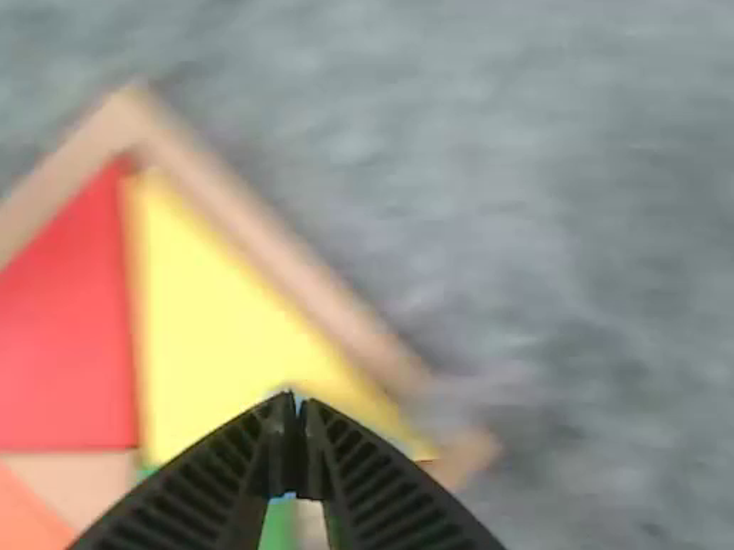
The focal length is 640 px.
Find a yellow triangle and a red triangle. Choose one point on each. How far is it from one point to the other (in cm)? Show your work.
Yellow triangle: at (221, 340), depth ≈ 15.2 cm
Red triangle: at (27, 371), depth ≈ 14.8 cm
Offset in the image plane ≈ 4.4 cm
Depth offset = 15.2 - 14.8 = 0.4 cm
Total distance = √(offset in the image plane² + depth offset²) = √(4.4² + 0.4²) = 4.4 cm
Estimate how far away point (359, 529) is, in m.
0.092
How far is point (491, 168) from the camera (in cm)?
16.2
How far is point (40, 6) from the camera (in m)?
0.151
